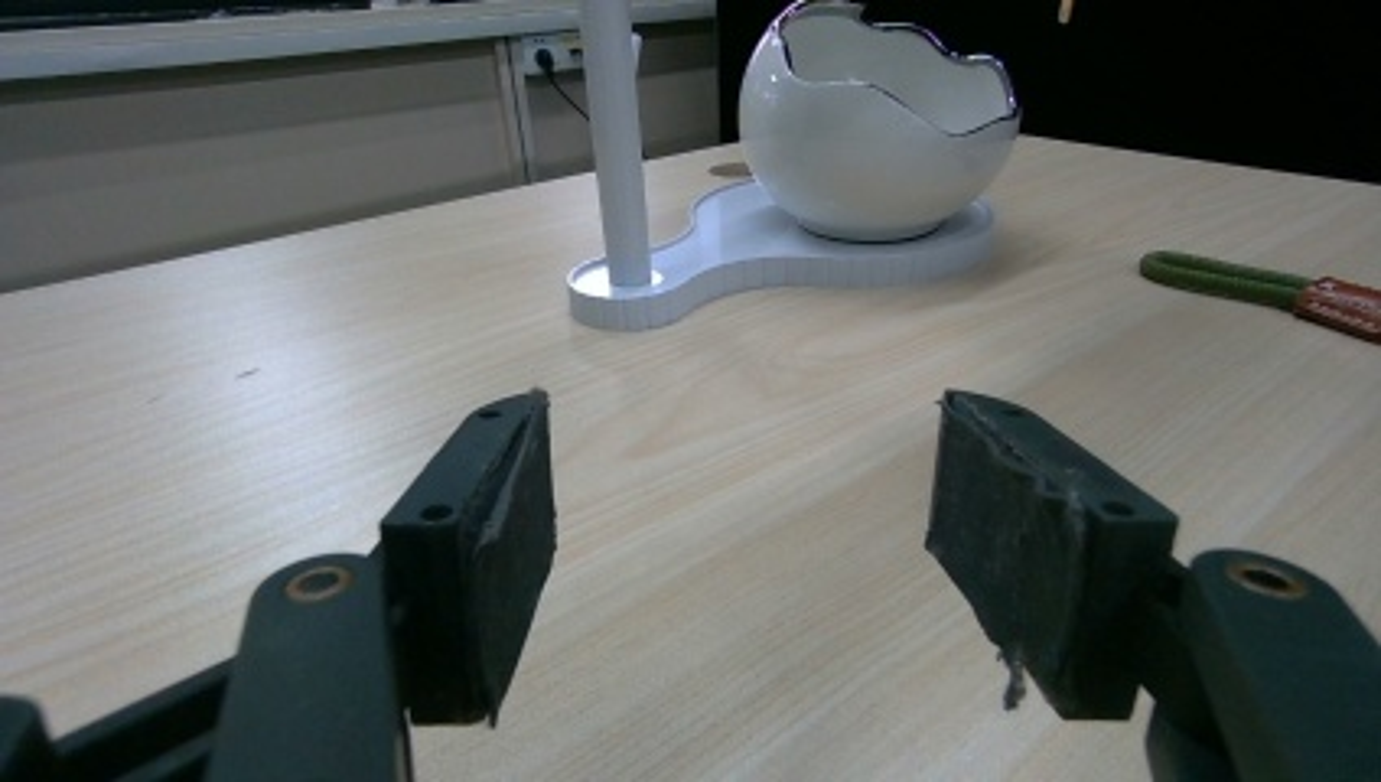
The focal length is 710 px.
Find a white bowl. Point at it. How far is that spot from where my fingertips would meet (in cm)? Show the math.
Where the fingertips would meet: at (749, 437), depth ≈ 11.4 cm
White bowl: at (881, 118), depth ≈ 29.4 cm
Forward = object depth − fingertip depth = 29.4 − 11.4 = 18.0 cm
Right of the fingertips ≈ 7.0 cm
Down from the fingertips ≈ -12.1 cm
Distance = √(forward² + right² + down²) = √(18.0² + 7.0² + (-12.1)²) = 22.8 cm
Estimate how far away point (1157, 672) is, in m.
0.067
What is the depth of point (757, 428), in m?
0.237
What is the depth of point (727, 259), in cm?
33.7
